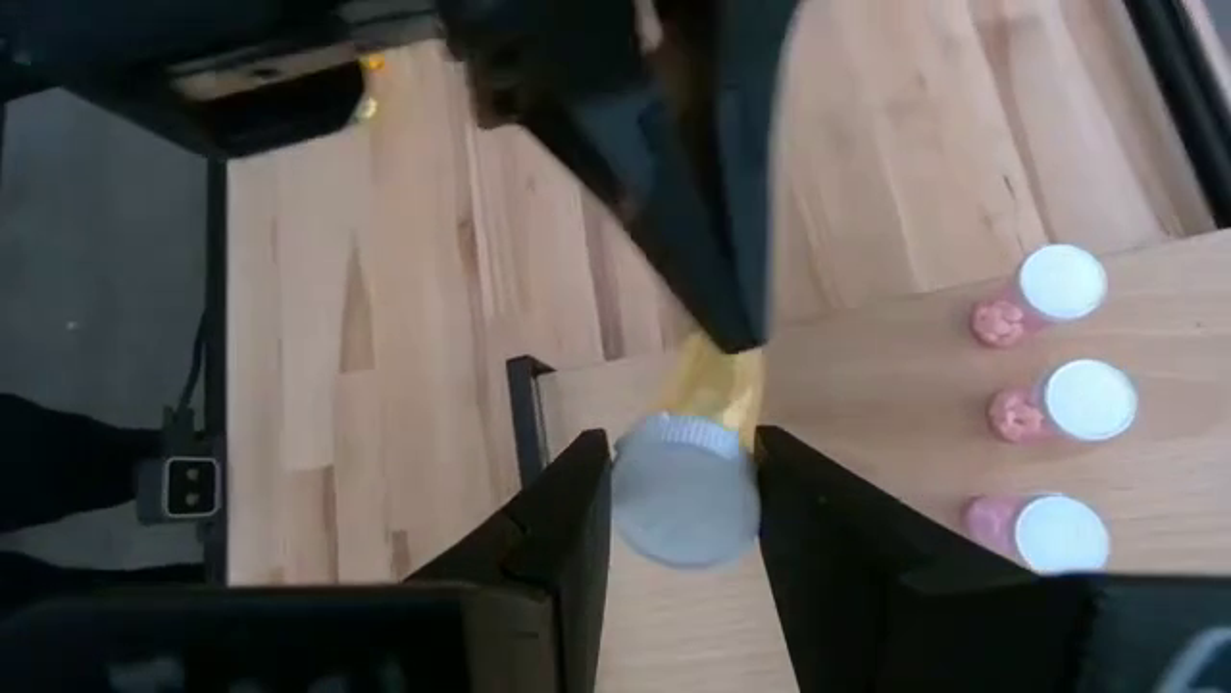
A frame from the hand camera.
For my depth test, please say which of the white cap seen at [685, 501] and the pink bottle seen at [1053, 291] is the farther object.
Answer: Checking the white cap seen at [685, 501] against the pink bottle seen at [1053, 291], the farther from the camera turns out to be the pink bottle.
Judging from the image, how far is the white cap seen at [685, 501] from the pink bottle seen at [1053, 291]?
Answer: Taking depth into account, the white cap seen at [685, 501] and the pink bottle seen at [1053, 291] are 182 mm apart.
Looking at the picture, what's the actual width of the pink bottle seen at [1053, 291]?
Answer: In reality, the pink bottle seen at [1053, 291] is 23 mm wide.
